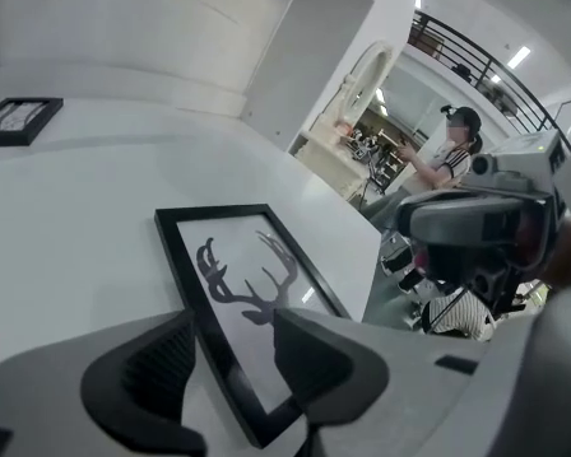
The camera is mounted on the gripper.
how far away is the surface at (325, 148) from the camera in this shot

Approximately 1090 mm.

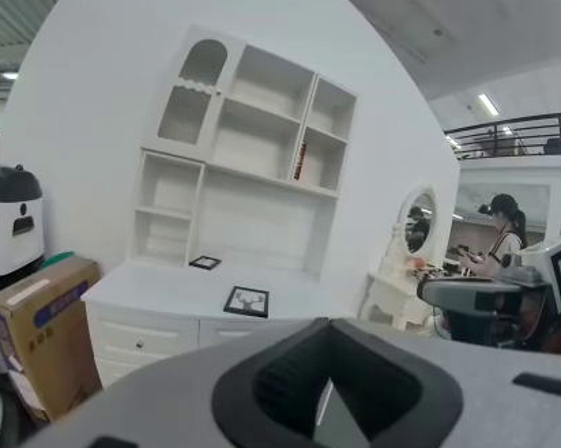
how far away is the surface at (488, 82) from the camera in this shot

Approximately 2241 mm.

